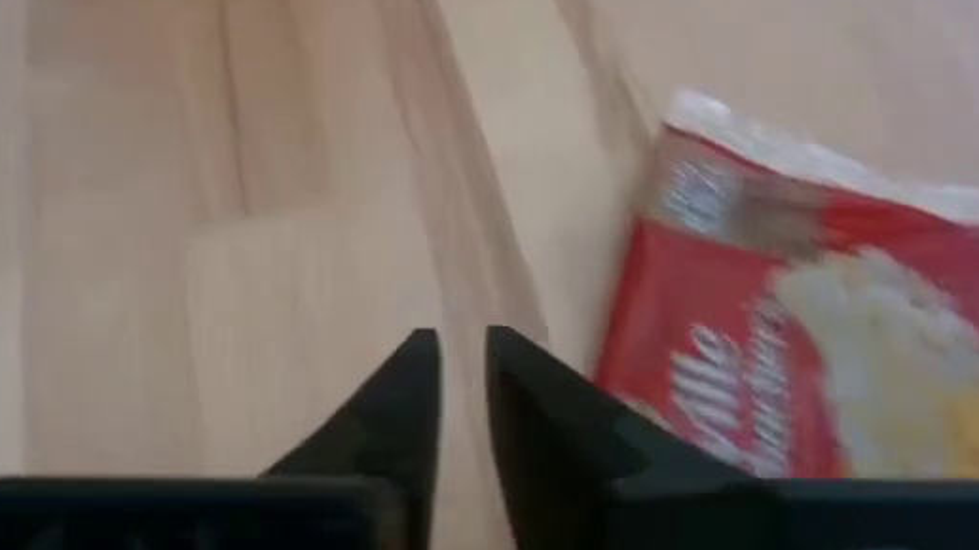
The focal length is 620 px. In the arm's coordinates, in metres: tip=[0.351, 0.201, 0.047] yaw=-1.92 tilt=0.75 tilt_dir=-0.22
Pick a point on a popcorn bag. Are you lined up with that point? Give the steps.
Popcorn bag: at (803, 346)
Going straight down, the gripper lands at: (466, 391)
Offset right in the picture ≈ 0.084 m
Offset up in the picture ≈ 0.009 m
Picture right, in the arm's axes = (cos(yaw), sin(yaw)) = (cos(-1.92), sin(-1.92)) = (-0.342, -0.940)
Picture up, in the arm's axes = (-sin(yaw), cos(yaw)) = (0.940, -0.342)
Move = offset right × picture right + offset up × picture up = 0.084 × (-0.342, -0.940) + 0.009 × (0.940, -0.342) = (-0.020, -0.082) m
Goal = tip + move = (0.351, 0.201) + (-0.020, -0.082) = (0.331, 0.119) m
Length of the move = √((-0.020)² + (-0.082)²) = 0.084 m
Lined up (within 0.02 m)? 0.084 ≥ 0.02, so no
